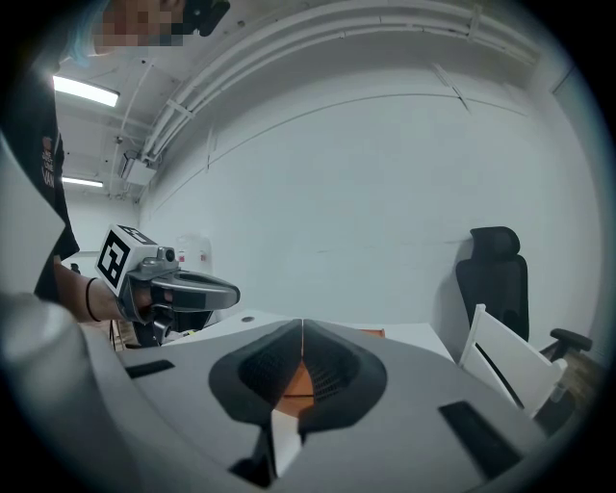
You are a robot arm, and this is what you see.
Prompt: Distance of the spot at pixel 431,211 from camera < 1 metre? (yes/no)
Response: Yes

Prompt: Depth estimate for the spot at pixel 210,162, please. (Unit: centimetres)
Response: Roughly 133.5 centimetres

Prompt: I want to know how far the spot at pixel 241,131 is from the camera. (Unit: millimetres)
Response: Roughly 1160 millimetres

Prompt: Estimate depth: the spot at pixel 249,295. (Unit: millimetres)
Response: Roughly 1087 millimetres

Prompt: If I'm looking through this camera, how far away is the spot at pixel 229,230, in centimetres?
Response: Roughly 117.0 centimetres

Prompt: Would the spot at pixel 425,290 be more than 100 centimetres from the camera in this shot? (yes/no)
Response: No

